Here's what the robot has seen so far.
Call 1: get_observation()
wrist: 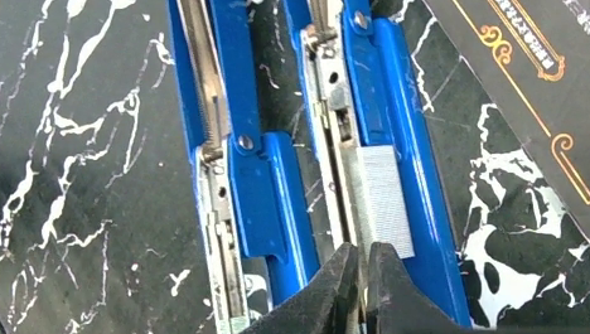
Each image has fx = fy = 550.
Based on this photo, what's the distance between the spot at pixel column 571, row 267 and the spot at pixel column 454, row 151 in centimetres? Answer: 5.2 centimetres
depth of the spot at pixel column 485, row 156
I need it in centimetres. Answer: 16.9 centimetres
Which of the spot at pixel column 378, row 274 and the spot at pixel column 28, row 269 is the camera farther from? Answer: the spot at pixel column 28, row 269
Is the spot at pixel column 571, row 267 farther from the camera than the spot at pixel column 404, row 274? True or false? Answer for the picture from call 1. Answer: true
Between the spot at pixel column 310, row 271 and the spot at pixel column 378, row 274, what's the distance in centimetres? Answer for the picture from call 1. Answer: 9.2 centimetres
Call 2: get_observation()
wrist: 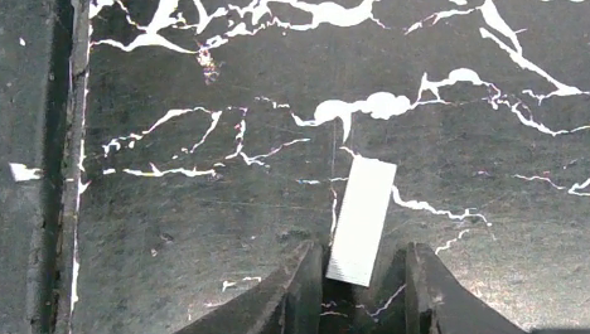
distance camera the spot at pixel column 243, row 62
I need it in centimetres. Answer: 17.4 centimetres
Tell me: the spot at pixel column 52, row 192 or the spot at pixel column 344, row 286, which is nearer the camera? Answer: the spot at pixel column 344, row 286
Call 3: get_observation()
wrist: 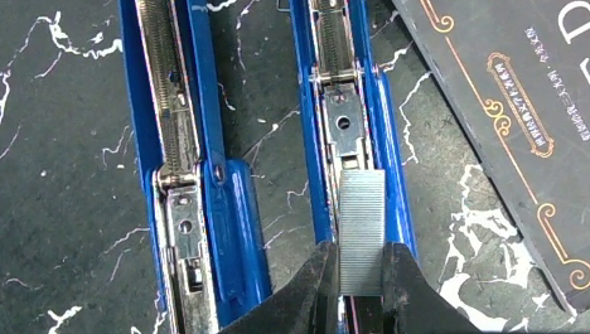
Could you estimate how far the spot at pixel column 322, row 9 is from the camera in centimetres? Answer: 17.7 centimetres
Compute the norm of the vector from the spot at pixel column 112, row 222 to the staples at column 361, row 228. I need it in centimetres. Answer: 10.8 centimetres
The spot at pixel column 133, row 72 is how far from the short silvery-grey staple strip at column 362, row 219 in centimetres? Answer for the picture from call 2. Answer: 8.4 centimetres
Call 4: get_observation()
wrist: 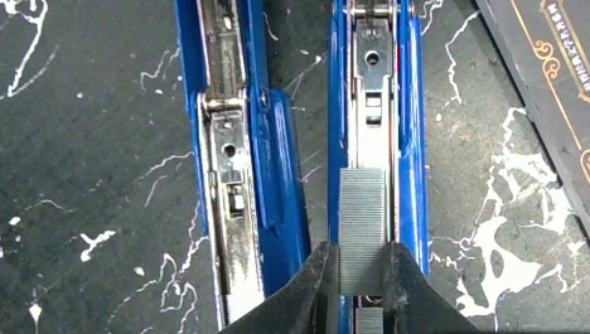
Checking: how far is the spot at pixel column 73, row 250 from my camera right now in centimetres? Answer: 21.6 centimetres
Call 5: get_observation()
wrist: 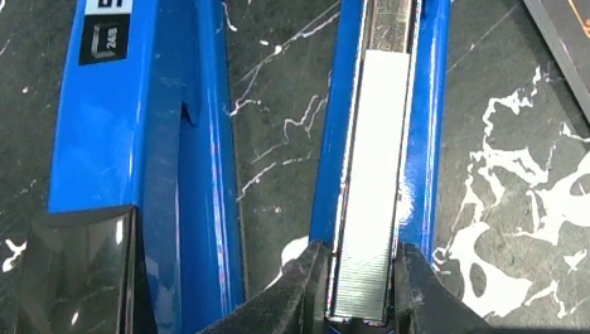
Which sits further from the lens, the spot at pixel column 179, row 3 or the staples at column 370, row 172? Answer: the spot at pixel column 179, row 3
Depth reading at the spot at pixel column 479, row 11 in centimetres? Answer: 16.9 centimetres
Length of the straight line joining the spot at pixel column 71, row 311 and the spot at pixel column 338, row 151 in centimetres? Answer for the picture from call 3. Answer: 12.0 centimetres
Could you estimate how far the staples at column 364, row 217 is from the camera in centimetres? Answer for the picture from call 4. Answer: 15.2 centimetres
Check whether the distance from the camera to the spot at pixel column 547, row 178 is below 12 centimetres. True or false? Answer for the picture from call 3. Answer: false
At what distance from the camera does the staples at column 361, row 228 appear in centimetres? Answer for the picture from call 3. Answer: 14.6 centimetres
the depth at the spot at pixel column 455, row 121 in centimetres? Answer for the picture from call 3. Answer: 19.0 centimetres
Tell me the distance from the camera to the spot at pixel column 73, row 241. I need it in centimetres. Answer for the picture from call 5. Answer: 12.9 centimetres
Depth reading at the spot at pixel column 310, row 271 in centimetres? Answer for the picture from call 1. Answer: 20.4 centimetres
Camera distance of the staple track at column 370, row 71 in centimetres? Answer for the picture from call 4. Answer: 16.9 centimetres
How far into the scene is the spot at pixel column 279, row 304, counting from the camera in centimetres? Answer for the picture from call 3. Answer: 9.9 centimetres
